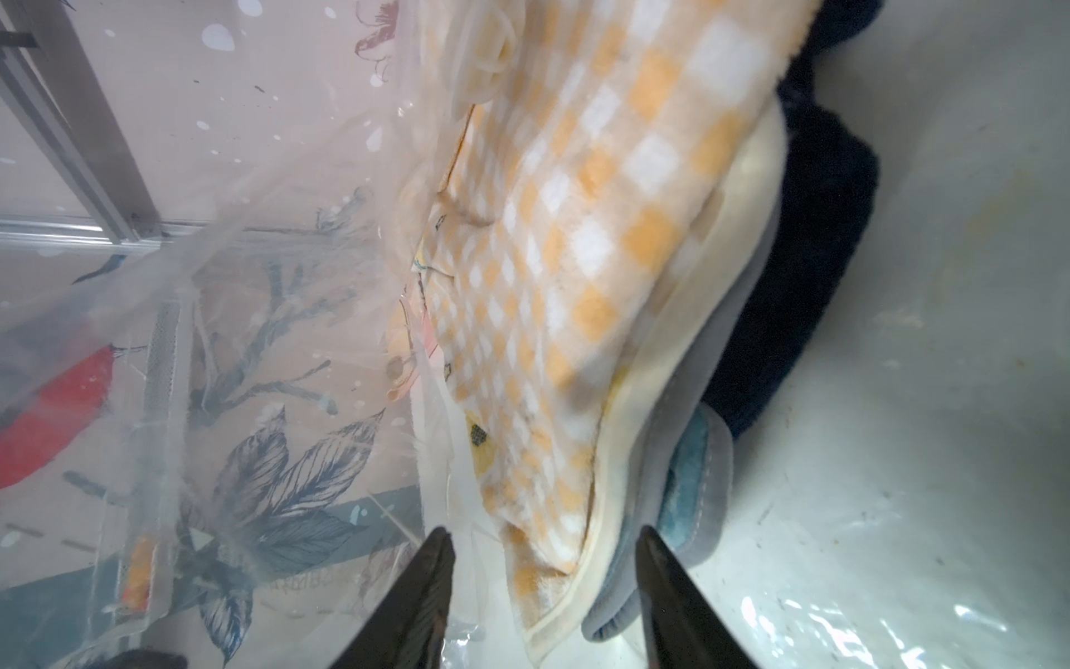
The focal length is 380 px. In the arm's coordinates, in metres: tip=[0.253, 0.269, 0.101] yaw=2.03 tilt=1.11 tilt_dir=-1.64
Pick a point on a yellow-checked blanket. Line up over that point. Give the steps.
Yellow-checked blanket: pixel (580, 242)
Spot straight below the gripper: (694, 496)
Offset right in the image ≈ -0.006 m
Offset up in the image ≈ 0.074 m
Image right, in the arm's axes = (cos(yaw), sin(yaw)) = (cos(2.03), sin(2.03)) = (-0.443, 0.896)
Image up, in the arm's axes = (-sin(yaw), cos(yaw)) = (-0.896, -0.443)
Move = offset right × image right + offset up × image up = -0.006 × (-0.443, 0.896) + 0.074 × (-0.896, -0.443) = (-0.064, -0.038) m
New position = tip + move = (0.253, 0.269) + (-0.064, -0.038) = (0.189, 0.231) m
Length of the move = √((-0.064)² + (-0.038)²) = 0.074 m
Lined up to begin with (within 0.02 m)? 0.074 ≥ 0.02, so no
